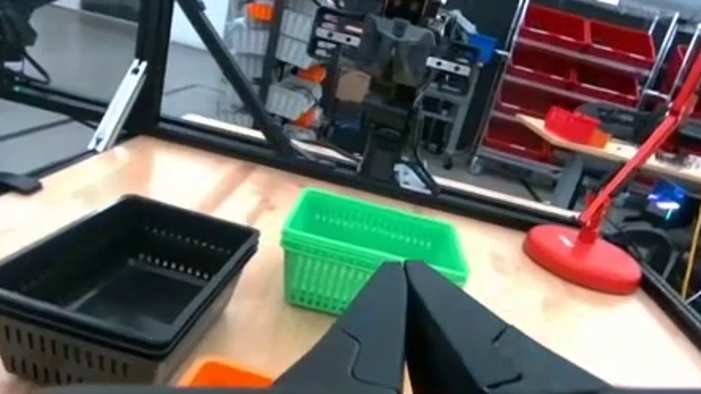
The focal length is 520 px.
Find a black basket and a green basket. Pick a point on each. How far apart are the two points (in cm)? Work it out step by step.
Black basket: pixel (103, 301), depth ~ 36.0 cm
Green basket: pixel (367, 231), depth ~ 50.0 cm
Difference across the image ~ 19.4 cm
Depth difference = 50.0 - 36.0 = 14.0 cm
Straight-line distance = sqrt(difference across the image**2 + depth difference**2) = sqrt(19.4**2 + 14.0**2) = 23.9 cm
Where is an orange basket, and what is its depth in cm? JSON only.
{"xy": [215, 372], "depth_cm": 23.8}
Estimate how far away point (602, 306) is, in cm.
56.6
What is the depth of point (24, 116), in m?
3.178
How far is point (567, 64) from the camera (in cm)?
372.3
